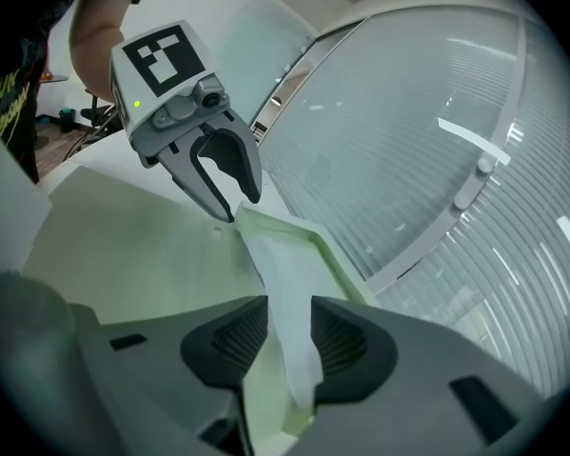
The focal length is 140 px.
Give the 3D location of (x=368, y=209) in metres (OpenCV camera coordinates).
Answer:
(0.199, -0.043, 0.312)

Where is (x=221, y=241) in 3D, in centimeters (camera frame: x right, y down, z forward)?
(-10.2, 2.2, 22.0)

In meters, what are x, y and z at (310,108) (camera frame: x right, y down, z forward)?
(0.130, -0.613, 0.600)

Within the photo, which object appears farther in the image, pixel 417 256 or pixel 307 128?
pixel 307 128

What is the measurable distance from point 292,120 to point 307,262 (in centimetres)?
80.8

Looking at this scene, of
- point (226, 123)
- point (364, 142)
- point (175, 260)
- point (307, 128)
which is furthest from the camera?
point (307, 128)

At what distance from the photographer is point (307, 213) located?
457 millimetres

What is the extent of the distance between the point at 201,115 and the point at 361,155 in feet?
1.312

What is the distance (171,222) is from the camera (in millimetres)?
194

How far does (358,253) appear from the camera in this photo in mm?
306

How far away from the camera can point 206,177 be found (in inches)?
4.90

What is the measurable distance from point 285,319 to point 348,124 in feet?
1.887

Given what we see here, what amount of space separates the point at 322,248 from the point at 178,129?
29.0 cm

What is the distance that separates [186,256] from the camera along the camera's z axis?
6.63 inches

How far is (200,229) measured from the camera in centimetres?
21.5

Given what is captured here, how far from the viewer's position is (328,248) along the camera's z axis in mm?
272

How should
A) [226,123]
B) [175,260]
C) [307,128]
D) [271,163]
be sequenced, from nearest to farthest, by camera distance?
[226,123]
[175,260]
[307,128]
[271,163]

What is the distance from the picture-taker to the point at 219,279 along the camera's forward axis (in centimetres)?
17.2

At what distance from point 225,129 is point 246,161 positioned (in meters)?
0.042

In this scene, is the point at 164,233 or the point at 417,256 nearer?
the point at 164,233

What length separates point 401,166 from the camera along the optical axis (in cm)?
26.5

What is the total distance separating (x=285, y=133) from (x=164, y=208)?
29.07 inches

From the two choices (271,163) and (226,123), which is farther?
(271,163)
